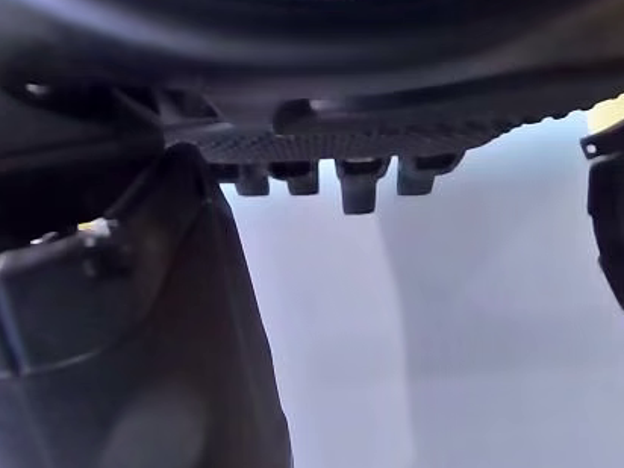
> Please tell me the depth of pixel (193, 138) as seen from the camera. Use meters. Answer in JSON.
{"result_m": 0.073}
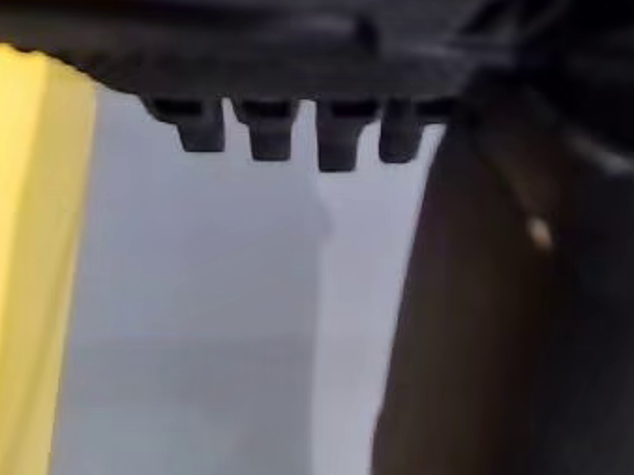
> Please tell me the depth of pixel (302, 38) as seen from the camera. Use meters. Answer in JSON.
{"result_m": 0.052}
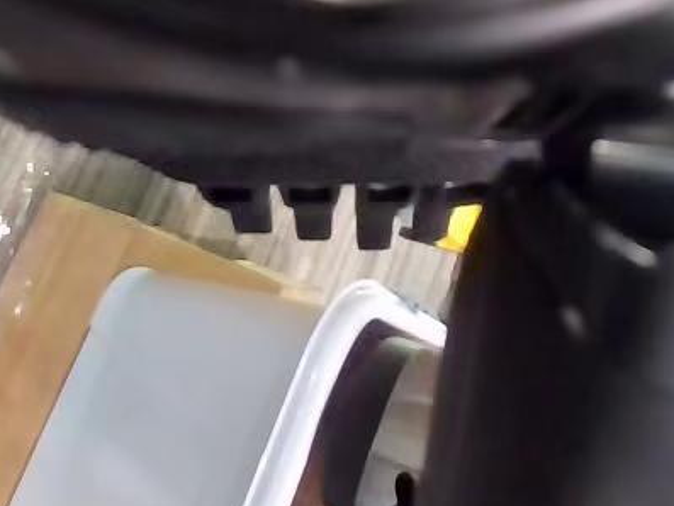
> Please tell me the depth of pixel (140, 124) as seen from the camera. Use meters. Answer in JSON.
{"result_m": 0.059}
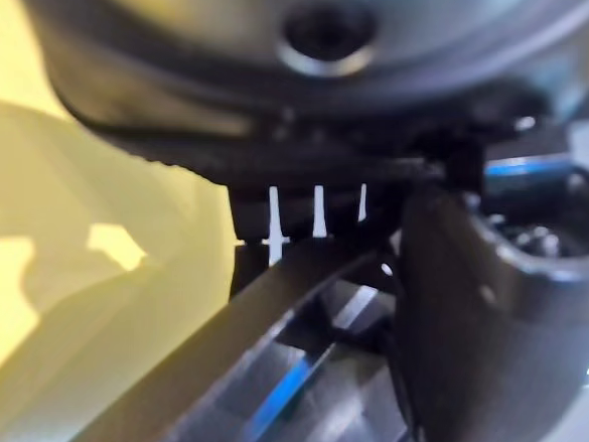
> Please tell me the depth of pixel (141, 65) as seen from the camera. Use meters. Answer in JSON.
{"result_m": 0.050}
